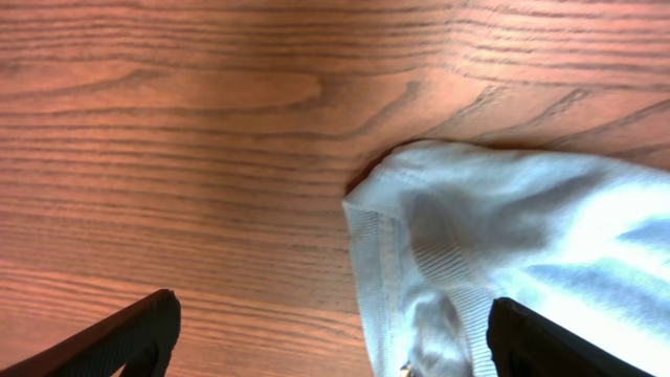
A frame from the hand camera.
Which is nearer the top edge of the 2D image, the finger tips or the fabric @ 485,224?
the fabric @ 485,224
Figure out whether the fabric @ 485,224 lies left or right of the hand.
right
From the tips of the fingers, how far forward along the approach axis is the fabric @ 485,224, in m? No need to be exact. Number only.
0.06
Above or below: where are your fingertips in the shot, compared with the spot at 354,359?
above
